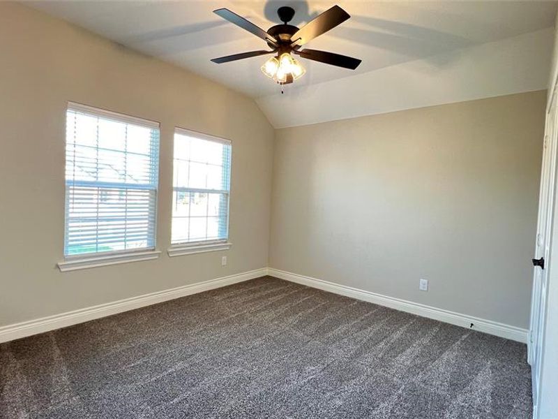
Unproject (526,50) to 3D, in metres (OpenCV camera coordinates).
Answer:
(2.08, -1.33, 2.64)

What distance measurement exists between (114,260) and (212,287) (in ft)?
4.46

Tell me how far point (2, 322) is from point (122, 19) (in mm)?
2684

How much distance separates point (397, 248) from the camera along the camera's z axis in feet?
12.4

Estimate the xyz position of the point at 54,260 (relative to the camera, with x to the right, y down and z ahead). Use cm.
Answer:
(-201, 46, 282)

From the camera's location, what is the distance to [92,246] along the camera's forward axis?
121 inches

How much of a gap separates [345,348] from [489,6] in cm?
280

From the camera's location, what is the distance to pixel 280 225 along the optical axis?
16.1ft

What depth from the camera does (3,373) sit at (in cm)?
213

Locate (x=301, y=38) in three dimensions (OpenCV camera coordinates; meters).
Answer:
(0.16, -1.19, 2.20)

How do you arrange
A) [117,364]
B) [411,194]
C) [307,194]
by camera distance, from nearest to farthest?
1. [117,364]
2. [411,194]
3. [307,194]

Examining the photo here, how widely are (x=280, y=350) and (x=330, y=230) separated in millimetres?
2060

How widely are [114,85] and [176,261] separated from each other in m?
2.01

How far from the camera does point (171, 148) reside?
363cm

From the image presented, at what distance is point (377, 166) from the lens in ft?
12.8

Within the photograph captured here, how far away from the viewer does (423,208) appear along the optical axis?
359cm

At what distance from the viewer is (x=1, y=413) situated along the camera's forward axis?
5.80 feet

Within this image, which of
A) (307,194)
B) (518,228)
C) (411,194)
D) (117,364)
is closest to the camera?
(117,364)

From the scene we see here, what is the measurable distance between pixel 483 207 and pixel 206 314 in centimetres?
306

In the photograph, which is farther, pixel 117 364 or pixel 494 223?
pixel 494 223

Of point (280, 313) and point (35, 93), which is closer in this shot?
point (35, 93)

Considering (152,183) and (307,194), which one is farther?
(307,194)

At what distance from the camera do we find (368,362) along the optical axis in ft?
8.12
